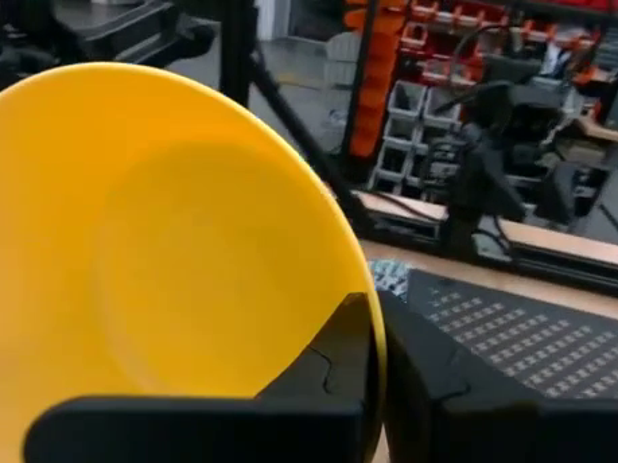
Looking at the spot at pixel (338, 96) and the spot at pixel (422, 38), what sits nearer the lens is the spot at pixel (422, 38).
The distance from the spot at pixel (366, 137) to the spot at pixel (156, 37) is 1.86 m.
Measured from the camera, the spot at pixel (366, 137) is 2.47 m away.
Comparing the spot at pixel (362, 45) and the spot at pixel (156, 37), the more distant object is the spot at pixel (362, 45).
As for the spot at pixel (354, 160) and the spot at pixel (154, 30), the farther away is the spot at pixel (354, 160).
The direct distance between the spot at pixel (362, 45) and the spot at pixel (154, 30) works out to 1.81 m.
